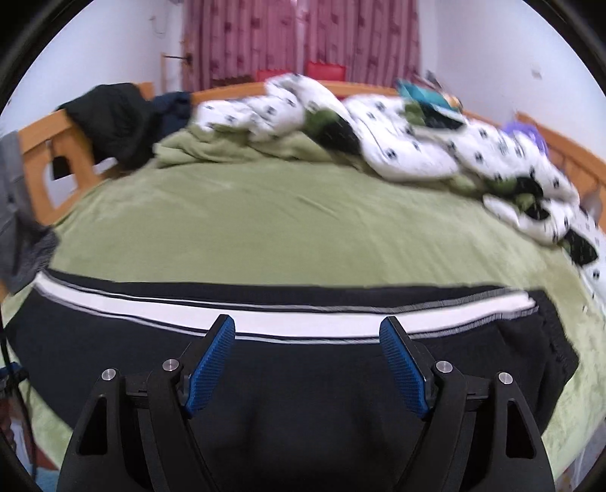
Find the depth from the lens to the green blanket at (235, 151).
25.7in.

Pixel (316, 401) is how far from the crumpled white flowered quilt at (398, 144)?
23.9in.

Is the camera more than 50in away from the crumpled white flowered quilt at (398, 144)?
No.

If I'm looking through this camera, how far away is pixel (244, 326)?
9.2in.

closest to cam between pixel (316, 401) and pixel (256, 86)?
Pixel (316, 401).

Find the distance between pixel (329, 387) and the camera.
7.4in.

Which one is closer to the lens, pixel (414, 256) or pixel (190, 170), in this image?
Pixel (414, 256).

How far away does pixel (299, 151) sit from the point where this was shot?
24.9in.

